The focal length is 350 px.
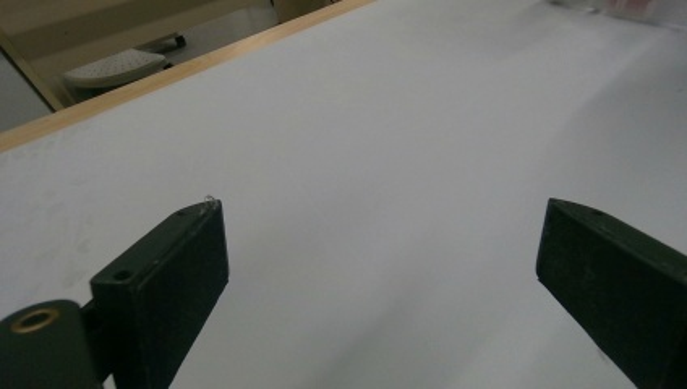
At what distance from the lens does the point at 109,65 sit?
61.01 inches

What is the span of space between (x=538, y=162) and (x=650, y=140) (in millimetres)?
77

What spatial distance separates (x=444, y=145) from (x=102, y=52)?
4.341 feet

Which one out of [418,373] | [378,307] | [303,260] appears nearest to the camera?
[418,373]

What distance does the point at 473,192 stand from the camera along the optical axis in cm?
21.2

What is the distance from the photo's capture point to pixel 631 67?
28.8 cm

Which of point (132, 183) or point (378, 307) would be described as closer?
point (378, 307)

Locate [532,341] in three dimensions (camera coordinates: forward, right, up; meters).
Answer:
(0.151, 0.081, -0.063)

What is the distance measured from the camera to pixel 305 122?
0.279 meters

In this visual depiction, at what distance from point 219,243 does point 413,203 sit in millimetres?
142

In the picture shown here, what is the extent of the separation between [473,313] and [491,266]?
1.11 inches

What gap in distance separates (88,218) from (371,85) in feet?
0.773

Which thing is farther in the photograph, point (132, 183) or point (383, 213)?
point (132, 183)

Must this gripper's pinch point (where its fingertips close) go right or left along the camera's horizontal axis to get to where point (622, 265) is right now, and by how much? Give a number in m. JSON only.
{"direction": "right", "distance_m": 0.047}

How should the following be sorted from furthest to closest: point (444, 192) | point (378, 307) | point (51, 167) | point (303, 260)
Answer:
point (51, 167)
point (444, 192)
point (303, 260)
point (378, 307)

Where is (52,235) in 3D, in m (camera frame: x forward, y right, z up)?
(0.222, -0.186, -0.026)

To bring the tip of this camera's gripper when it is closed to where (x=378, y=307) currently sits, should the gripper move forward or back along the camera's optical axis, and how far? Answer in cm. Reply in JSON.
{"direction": "forward", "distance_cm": 5.5}

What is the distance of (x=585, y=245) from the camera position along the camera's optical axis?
8.0 cm

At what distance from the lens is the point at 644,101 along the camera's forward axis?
0.255 meters

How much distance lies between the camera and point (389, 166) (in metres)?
0.235

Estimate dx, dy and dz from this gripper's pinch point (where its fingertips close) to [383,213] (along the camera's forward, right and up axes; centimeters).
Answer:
(9.4, 1.3, -0.3)

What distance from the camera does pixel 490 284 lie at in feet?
0.558

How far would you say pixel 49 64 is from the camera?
1.076 meters

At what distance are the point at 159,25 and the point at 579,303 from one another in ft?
4.790

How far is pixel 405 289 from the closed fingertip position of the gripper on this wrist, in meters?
0.074

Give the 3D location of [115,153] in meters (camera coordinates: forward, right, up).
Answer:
(0.276, -0.181, 0.033)

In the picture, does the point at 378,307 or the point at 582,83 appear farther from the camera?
the point at 582,83
